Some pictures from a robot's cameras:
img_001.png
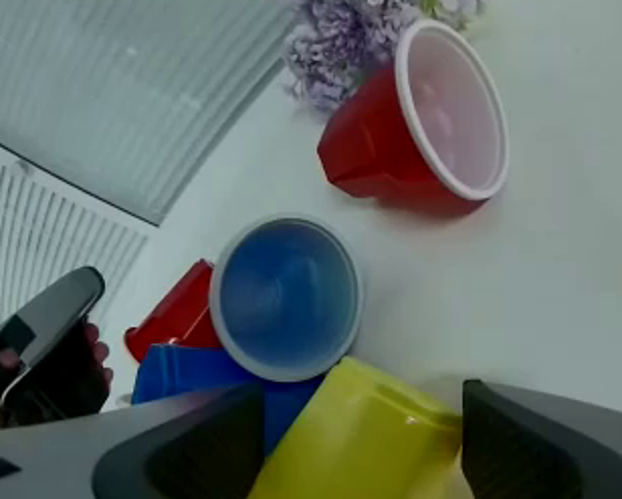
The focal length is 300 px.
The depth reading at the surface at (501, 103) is twelve centimetres.
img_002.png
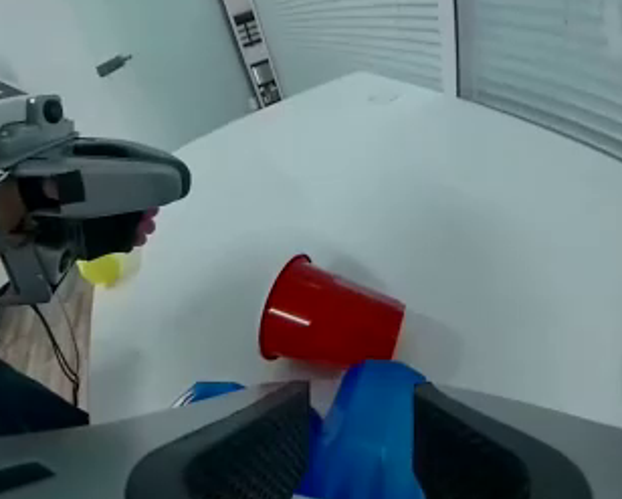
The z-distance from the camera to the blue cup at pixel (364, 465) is eleven centimetres.
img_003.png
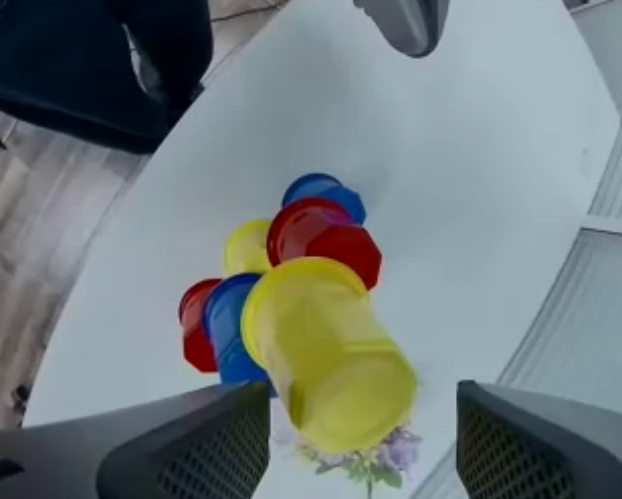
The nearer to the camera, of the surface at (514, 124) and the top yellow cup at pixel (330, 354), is the top yellow cup at pixel (330, 354).
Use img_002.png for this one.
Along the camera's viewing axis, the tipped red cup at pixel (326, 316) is seventeen centimetres out.
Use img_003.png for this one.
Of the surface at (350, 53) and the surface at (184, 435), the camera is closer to the surface at (184, 435).
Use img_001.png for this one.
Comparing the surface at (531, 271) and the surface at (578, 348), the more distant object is the surface at (531, 271).
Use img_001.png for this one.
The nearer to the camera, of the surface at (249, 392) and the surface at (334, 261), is the surface at (249, 392).
